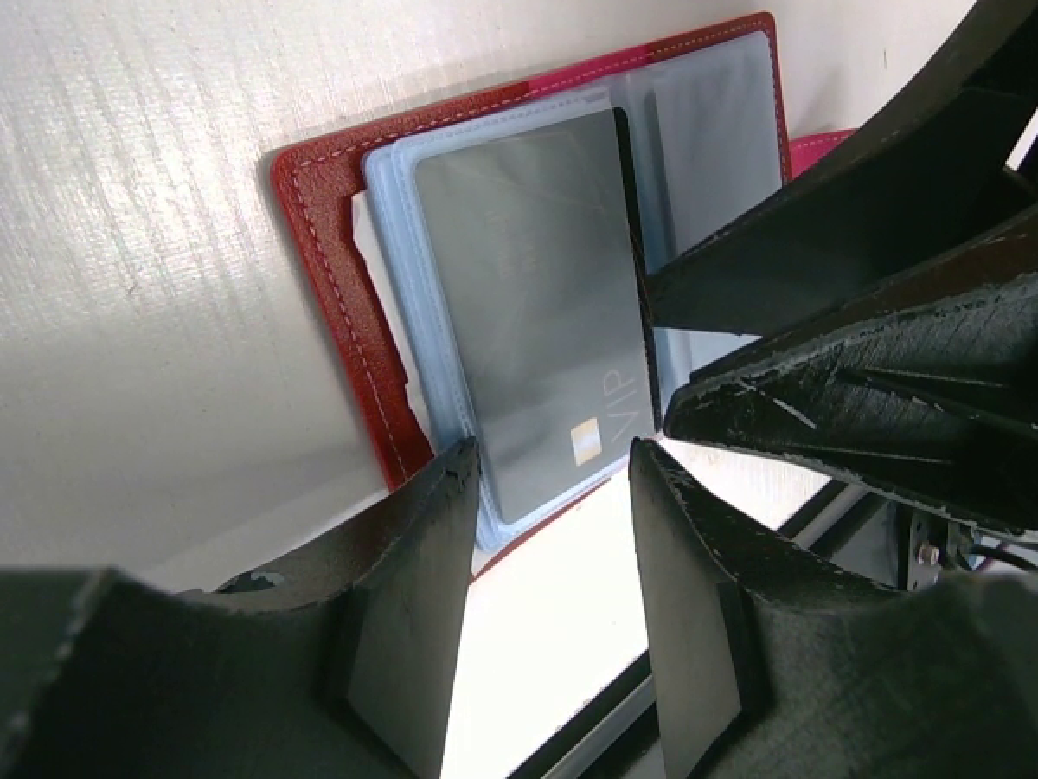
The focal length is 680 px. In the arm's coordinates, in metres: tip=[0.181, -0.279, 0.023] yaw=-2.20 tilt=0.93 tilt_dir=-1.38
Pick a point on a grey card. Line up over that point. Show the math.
Grey card: pixel (525, 212)
Going straight down, the gripper lands at: (519, 440)
Error right in the picture ≈ 0.002 m
Error up in the picture ≈ 0.052 m
Picture right, in the arm's axes = (cos(yaw), sin(yaw)) = (cos(-2.20), sin(-2.20)) = (-0.589, -0.808)
Picture up, in the arm's axes = (-sin(yaw), cos(yaw)) = (0.808, -0.589)
Move = error right × picture right + error up × picture up = 0.002 × (-0.589, -0.808) + 0.052 × (0.808, -0.589) = (0.041, -0.032) m
Target = tip + move = (0.181, -0.279) + (0.041, -0.032) = (0.222, -0.311) m
Distance to move = √(0.041² + (-0.032)²) = 0.052 m
Lined up already (within 0.02 m)? 0.052 ≥ 0.02, so no
